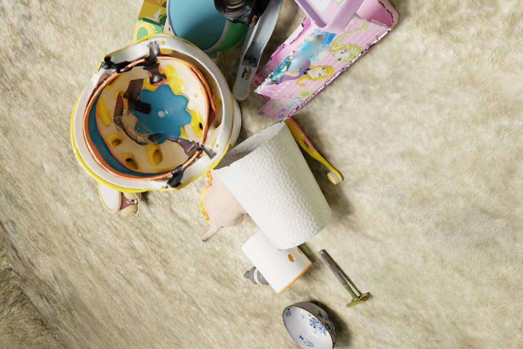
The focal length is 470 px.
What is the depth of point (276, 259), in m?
0.798
